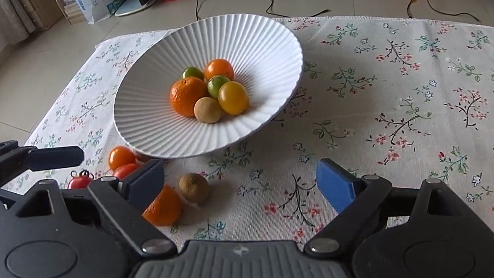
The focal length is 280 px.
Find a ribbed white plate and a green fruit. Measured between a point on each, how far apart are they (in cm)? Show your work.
Ribbed white plate: pixel (262, 50), depth: about 31.2 cm
Green fruit: pixel (218, 81), depth: about 27.6 cm
Difference across the image: about 5.9 cm
Depth difference = 31.2 - 27.6 = 3.6 cm
Straight-line distance = sqrt(difference across the image^2 + depth difference^2) = sqrt(5.9^2 + 3.6^2) = 6.9 cm
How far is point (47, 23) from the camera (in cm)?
175.9
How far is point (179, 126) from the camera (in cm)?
27.7
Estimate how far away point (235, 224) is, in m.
0.210
